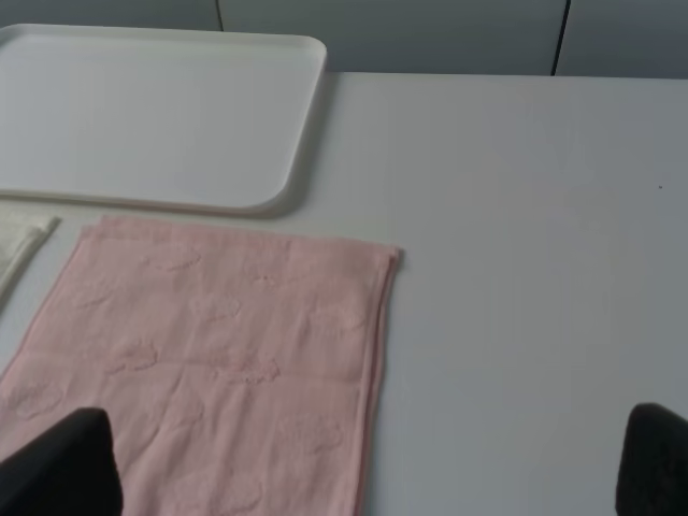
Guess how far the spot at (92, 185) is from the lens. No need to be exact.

About 56 centimeters.

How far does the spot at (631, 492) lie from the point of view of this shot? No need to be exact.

About 12 centimeters.

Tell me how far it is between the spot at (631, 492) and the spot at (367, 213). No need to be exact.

About 41 centimeters.

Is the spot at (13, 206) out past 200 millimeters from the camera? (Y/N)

Y.

